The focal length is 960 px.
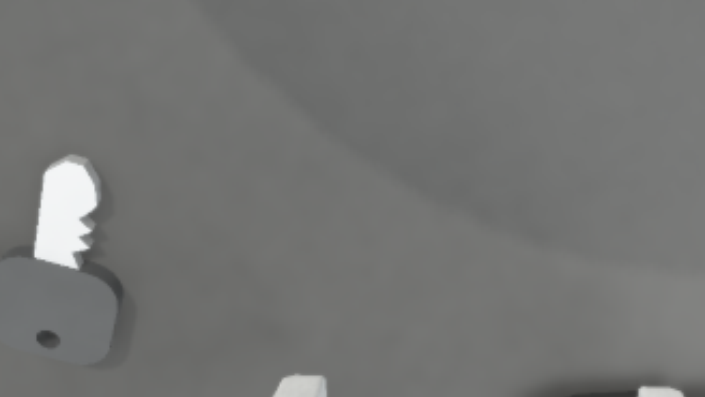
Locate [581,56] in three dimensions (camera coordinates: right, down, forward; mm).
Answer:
(33, -20, 136)

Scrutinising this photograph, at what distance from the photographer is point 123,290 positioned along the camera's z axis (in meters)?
0.165

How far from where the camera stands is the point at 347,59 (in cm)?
14.0

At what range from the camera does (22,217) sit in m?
0.159

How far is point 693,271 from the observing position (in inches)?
5.99

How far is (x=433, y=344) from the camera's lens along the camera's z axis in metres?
0.165

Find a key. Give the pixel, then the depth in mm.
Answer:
(59,277), 161 mm

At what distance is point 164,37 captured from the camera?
141 millimetres

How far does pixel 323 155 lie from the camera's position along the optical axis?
5.83 inches

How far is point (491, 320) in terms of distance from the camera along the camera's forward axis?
0.161 meters
